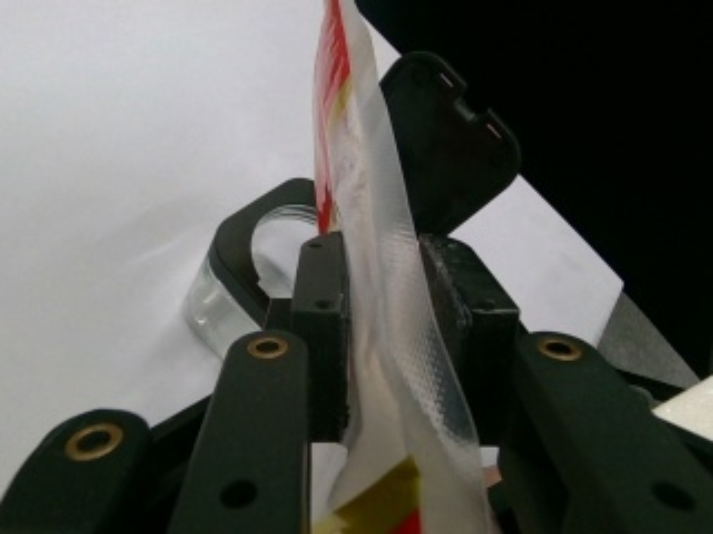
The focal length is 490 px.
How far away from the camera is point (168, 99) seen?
325 millimetres

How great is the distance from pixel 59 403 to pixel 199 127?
19.5 centimetres

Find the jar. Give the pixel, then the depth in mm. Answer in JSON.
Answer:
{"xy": [230, 277], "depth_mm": 204}

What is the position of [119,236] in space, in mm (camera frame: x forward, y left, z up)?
(270, 136, 17)

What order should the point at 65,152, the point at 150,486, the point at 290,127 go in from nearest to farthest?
the point at 150,486 → the point at 65,152 → the point at 290,127

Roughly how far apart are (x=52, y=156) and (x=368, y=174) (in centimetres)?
24.7

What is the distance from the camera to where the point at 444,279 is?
3.73 inches

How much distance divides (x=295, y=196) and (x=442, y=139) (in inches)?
2.91

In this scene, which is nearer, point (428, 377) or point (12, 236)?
point (428, 377)

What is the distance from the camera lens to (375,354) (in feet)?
0.284

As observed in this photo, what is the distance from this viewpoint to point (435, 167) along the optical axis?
0.218 m

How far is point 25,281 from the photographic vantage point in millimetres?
237

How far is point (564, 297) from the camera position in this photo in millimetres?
428

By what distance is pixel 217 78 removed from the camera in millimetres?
353

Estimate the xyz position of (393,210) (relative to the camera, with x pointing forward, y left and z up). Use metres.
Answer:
(0.098, -0.007, 0.011)

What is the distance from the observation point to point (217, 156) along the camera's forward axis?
1.063 ft

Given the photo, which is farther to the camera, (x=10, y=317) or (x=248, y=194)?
(x=248, y=194)

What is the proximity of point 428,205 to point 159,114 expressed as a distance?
20.2 centimetres
